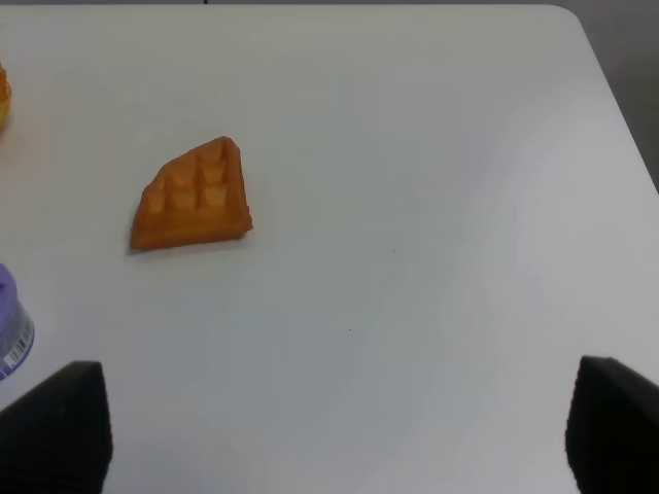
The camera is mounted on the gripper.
the bakery at pixel [194, 197] depth (from camera): 455 millimetres.
viewer distance to the spot at pixel [640, 245]: 479 millimetres.
depth reading for the spot at pixel [29, 325]: 406 millimetres.
the spot at pixel [71, 63] camera depth: 581 millimetres.
